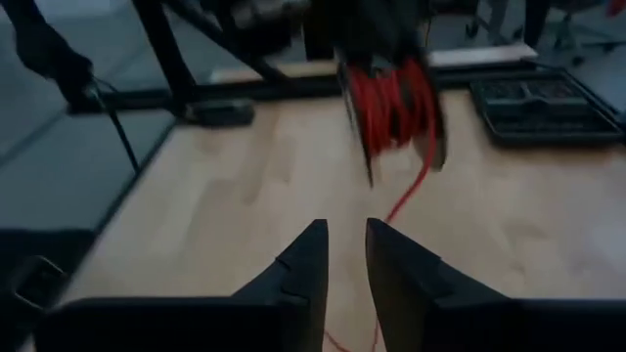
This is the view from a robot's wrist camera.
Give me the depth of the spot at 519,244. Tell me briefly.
Maybe 14 inches.

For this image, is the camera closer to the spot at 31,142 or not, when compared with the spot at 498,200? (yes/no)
No.

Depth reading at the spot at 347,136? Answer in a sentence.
Its depth is about 21 inches.

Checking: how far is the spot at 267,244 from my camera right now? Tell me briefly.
15 inches, roughly.

